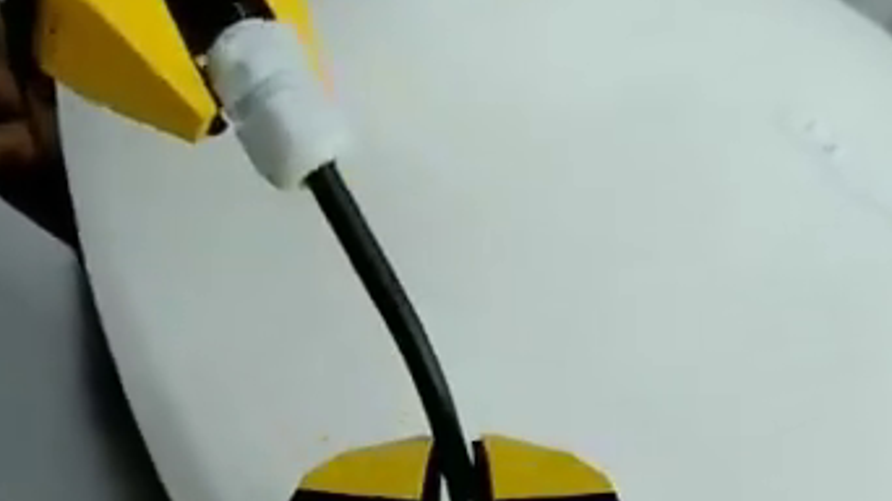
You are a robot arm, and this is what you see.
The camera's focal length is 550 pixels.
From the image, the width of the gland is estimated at 1.9 centimetres.
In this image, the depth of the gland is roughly 9.7 centimetres.
